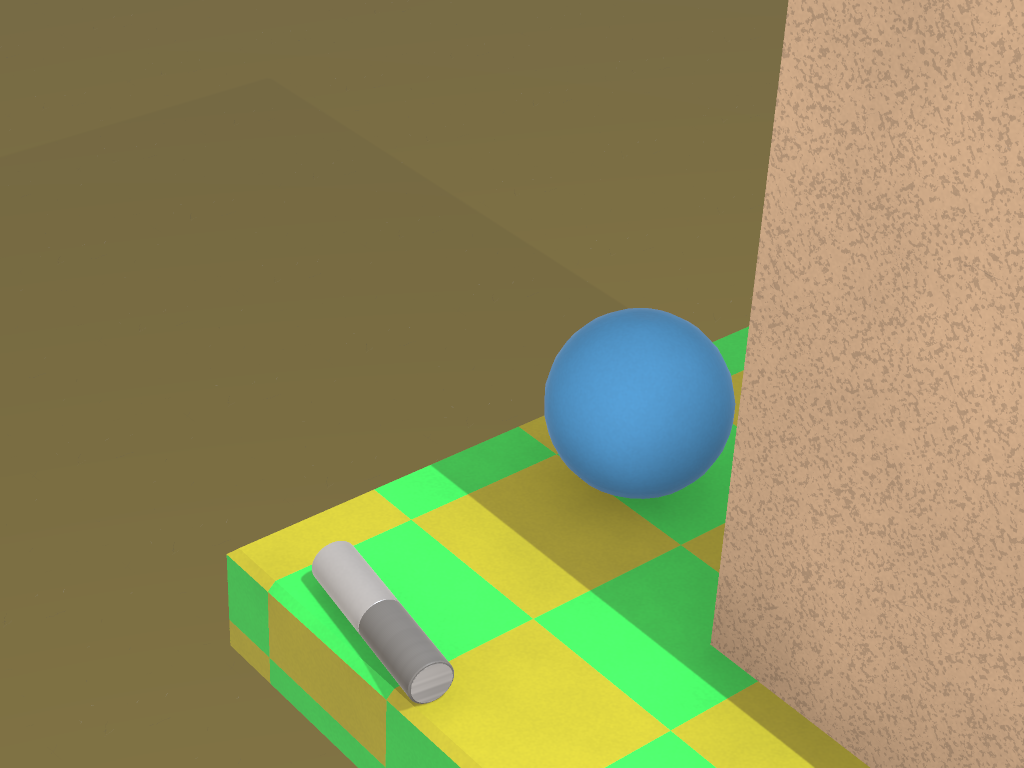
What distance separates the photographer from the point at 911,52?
349 millimetres

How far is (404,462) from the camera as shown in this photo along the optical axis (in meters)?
2.059

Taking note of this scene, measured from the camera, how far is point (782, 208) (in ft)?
1.265

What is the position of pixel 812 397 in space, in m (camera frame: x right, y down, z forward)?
(0.055, 0.002, 0.396)

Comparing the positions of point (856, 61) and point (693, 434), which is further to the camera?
point (693, 434)

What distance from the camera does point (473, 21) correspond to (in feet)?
9.559

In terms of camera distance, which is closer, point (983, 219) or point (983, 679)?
point (983, 219)

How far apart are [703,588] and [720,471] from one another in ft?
0.144

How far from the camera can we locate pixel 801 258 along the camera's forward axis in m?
0.386

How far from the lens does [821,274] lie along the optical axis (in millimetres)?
383

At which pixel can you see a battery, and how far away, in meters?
(383, 622), 0.433 meters

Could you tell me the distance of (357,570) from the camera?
44.6 centimetres

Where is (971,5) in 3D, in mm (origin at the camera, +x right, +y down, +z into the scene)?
(72, -59, 336)

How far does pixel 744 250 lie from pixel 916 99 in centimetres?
208.6

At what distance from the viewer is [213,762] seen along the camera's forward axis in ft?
5.608

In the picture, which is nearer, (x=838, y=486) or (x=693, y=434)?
(x=838, y=486)

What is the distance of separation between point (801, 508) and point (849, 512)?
1.3cm

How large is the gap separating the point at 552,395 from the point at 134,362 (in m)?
1.754
